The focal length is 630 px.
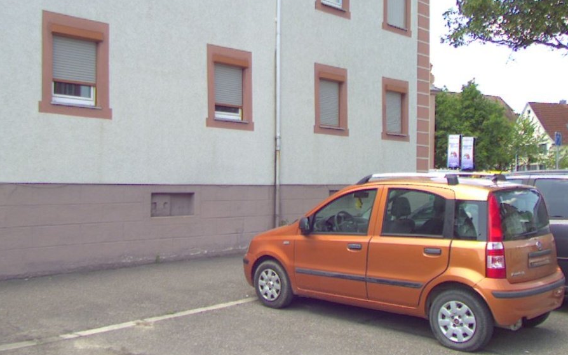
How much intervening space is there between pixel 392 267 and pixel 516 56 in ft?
20.3

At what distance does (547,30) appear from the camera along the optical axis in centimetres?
1010

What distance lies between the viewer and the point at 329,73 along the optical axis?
45.8 ft

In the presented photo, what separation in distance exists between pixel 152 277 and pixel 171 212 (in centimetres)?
211

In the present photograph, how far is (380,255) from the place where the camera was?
643 cm

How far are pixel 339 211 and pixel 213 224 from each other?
4549 mm

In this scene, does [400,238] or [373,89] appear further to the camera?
[373,89]

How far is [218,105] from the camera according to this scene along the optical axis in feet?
40.5

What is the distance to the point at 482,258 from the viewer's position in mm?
5840

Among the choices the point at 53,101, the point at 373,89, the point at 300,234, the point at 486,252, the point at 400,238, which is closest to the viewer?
the point at 486,252

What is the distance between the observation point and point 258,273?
7.58 m

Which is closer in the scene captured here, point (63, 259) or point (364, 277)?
point (364, 277)

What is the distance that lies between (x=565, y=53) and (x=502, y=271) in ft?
18.8

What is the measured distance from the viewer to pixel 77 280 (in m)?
8.42

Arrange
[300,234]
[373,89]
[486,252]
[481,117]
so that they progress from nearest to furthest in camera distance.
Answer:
[486,252]
[300,234]
[373,89]
[481,117]

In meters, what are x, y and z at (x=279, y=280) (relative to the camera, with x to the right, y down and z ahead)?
(-0.07, 1.15, 7.36)

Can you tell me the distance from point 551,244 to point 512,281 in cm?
85

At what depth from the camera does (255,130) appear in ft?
40.1

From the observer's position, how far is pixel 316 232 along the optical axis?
7.00 meters

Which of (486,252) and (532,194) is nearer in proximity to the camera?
(486,252)

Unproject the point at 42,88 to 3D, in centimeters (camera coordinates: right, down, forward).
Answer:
(-352, -126, 888)

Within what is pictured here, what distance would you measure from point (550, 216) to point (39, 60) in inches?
270

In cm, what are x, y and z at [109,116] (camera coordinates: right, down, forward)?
(-276, -93, 970)
